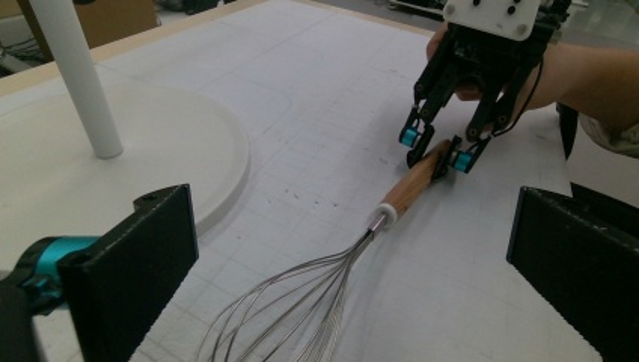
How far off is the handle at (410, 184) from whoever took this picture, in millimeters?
246 mm
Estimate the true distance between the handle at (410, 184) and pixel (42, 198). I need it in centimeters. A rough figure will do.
25 cm
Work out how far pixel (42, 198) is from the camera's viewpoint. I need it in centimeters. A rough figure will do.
21 cm
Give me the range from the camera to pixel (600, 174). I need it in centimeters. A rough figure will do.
124 cm
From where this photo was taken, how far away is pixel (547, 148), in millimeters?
349 mm
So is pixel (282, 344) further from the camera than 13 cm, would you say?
yes
